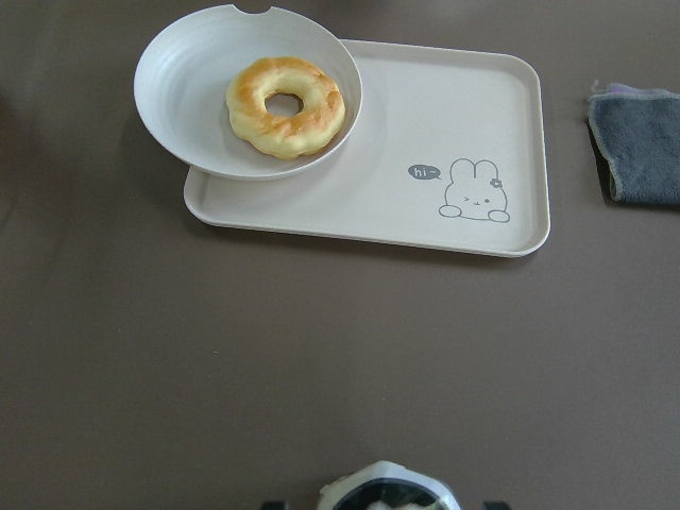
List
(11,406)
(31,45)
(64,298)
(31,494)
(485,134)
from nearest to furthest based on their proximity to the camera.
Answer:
1. (31,494)
2. (11,406)
3. (64,298)
4. (485,134)
5. (31,45)

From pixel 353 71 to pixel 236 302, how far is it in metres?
0.24

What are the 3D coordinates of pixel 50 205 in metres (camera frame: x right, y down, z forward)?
(-0.250, -0.041, 0.422)

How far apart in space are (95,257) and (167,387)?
12.8 centimetres

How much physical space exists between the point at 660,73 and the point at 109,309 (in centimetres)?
55.7

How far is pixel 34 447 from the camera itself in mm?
338

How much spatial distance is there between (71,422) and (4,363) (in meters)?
0.07

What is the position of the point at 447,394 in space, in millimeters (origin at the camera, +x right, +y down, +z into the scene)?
(77, 102, 355)

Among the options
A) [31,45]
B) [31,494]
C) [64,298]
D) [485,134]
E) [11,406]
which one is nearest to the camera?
[31,494]

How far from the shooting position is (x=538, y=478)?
1.089 feet

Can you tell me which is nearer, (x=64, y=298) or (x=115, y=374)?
(x=115, y=374)

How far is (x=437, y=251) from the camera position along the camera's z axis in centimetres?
40.5

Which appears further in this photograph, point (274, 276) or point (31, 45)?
point (31, 45)

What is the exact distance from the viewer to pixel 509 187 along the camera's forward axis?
1.409ft

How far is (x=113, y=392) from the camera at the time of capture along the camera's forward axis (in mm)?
355

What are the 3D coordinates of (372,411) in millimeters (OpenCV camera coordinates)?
(22, 113, 350)

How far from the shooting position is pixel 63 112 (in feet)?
1.53

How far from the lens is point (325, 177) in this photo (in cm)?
43.3

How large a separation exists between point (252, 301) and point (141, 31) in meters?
0.33

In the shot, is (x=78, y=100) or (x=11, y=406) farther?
(x=78, y=100)

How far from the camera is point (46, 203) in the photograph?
0.42 m

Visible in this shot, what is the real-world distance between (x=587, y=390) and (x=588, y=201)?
164mm

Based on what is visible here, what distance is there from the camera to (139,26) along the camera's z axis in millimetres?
516
